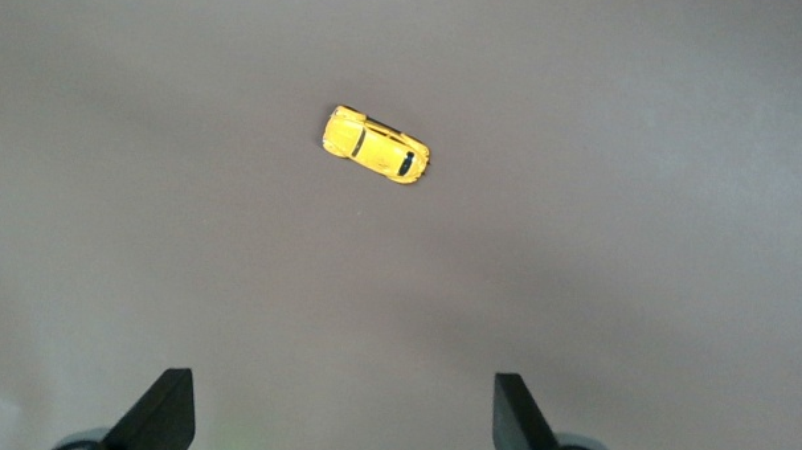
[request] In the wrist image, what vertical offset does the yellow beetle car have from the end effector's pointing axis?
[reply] Up by 3.0 inches
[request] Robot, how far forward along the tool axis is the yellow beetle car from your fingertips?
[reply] 13.5 inches
